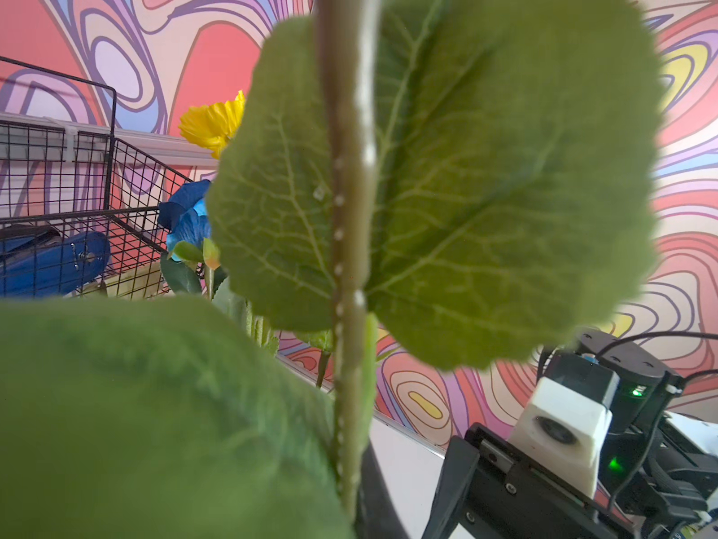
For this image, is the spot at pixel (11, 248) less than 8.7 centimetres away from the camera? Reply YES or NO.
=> NO
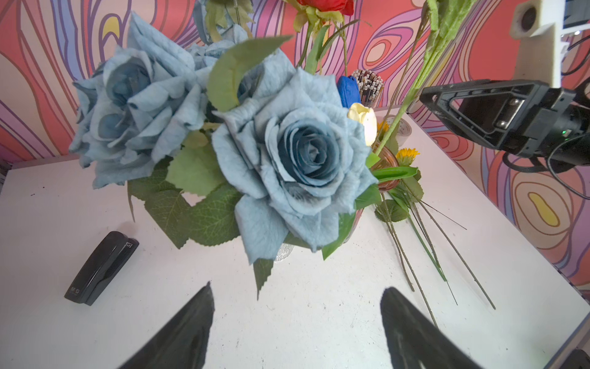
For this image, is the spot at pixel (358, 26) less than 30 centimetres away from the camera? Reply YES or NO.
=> NO
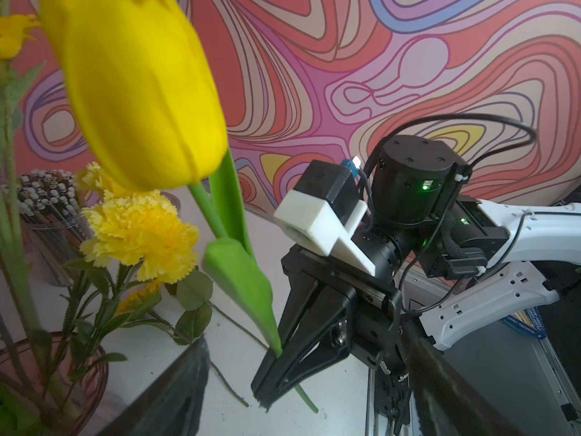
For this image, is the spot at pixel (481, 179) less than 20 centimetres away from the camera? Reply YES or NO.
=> NO
